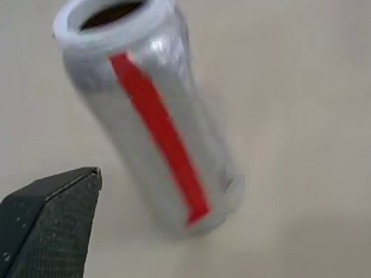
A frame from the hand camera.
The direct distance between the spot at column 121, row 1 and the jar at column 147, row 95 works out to 3.7 centimetres.
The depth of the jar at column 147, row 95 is 15.9 centimetres.
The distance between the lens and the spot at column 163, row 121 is 16.6 centimetres.
